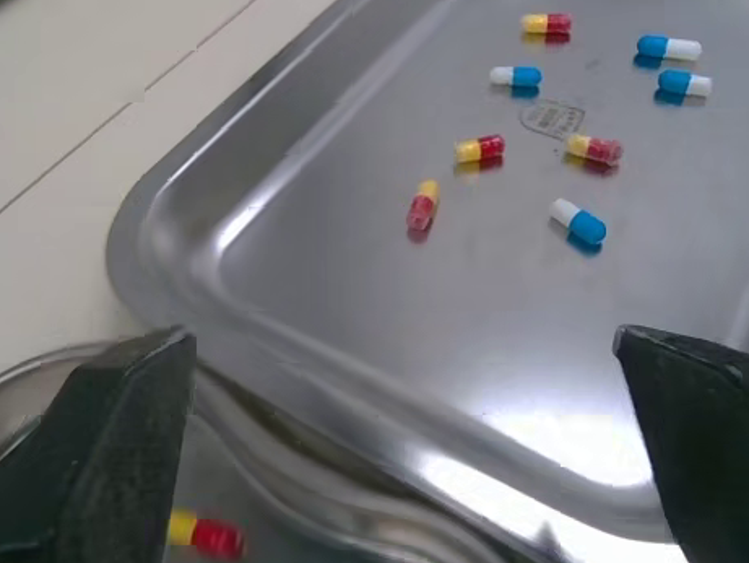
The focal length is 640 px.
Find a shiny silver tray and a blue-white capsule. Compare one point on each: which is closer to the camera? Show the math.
Shiny silver tray: pixel (447, 358), depth ~ 18.7 cm
Blue-white capsule: pixel (662, 48), depth ~ 25.4 cm
Comparison: 18.7 < 25.4
Answer: shiny silver tray
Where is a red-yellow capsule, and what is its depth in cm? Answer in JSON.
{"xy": [213, 537], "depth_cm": 15.7}
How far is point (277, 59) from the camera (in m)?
0.250
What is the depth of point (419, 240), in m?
0.217
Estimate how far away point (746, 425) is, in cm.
7.0
